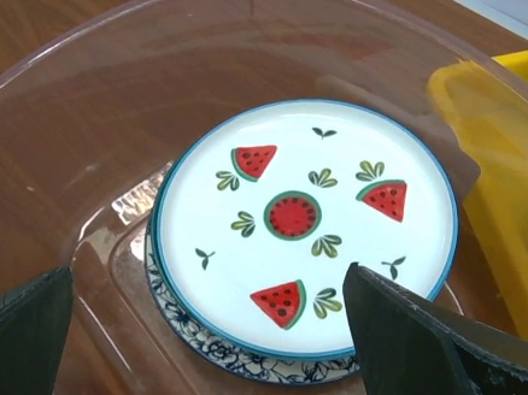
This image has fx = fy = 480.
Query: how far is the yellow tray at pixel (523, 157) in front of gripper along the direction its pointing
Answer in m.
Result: 0.13
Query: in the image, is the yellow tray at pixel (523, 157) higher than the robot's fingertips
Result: yes
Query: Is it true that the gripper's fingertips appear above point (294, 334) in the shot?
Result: yes
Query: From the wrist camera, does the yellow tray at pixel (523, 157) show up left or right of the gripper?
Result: right
